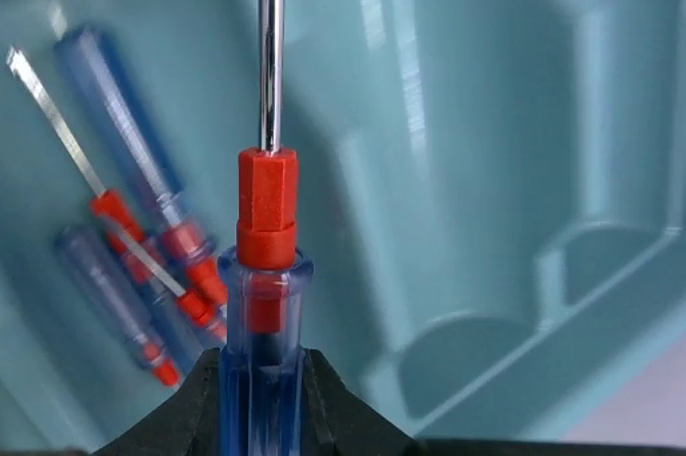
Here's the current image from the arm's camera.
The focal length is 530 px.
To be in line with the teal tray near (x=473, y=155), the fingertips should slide 4.2 inches right.
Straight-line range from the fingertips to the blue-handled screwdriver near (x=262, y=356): 1.1 inches.
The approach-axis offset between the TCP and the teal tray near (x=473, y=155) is 5.3 inches.
